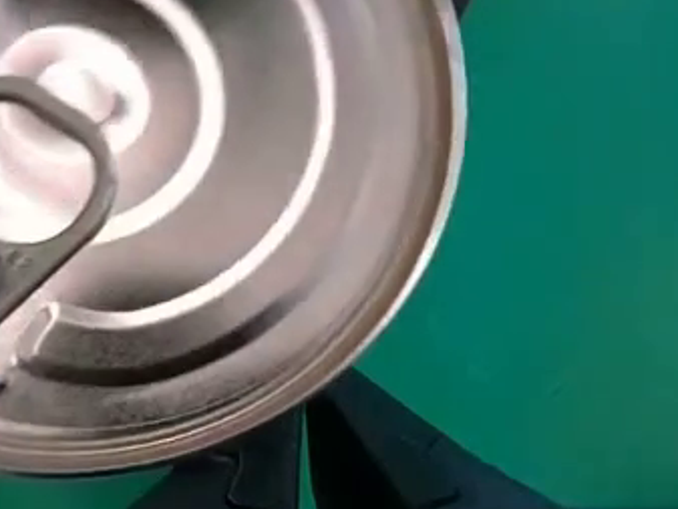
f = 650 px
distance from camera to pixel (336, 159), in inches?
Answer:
3.4 in
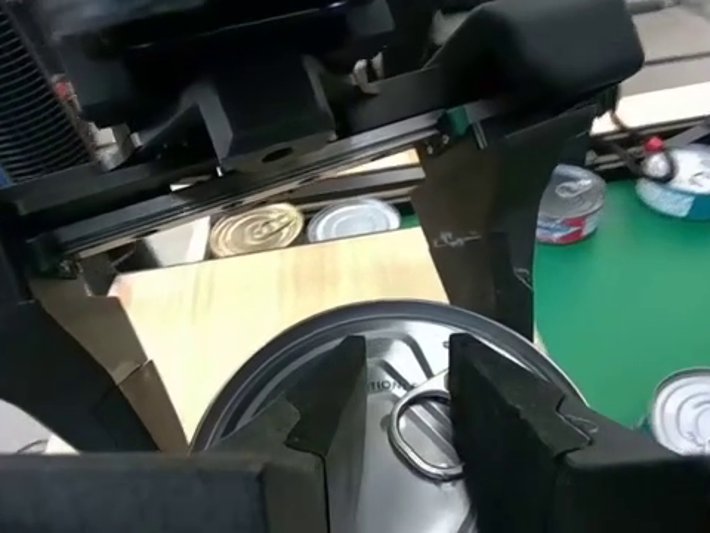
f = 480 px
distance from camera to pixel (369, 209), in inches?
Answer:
16.3 in
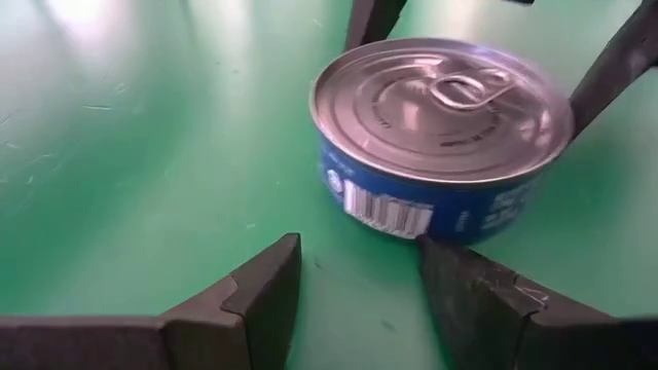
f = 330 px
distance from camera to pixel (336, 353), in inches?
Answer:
3.5 in
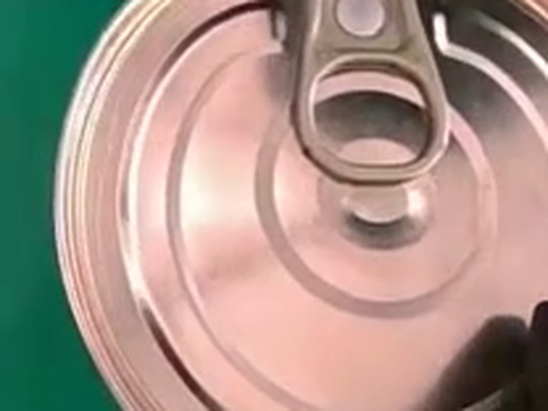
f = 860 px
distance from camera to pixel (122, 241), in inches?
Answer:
4.3 in
